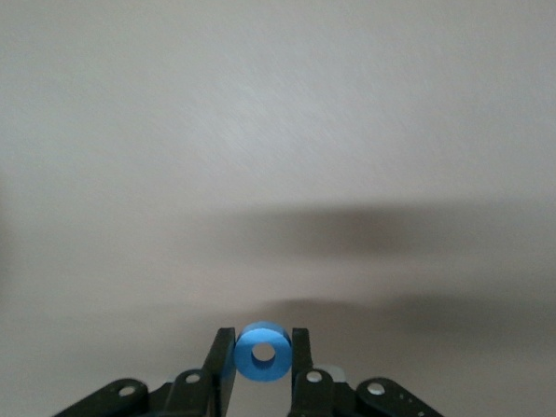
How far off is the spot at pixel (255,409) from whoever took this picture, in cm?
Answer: 22.8 centimeters
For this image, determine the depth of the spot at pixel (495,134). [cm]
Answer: 19.3 centimeters
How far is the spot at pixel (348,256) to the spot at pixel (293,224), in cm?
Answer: 3.7 centimeters
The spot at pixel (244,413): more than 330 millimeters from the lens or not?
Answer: no
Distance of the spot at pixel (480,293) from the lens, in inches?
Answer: 8.0 inches
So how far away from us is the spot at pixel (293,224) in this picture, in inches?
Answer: 8.3 inches
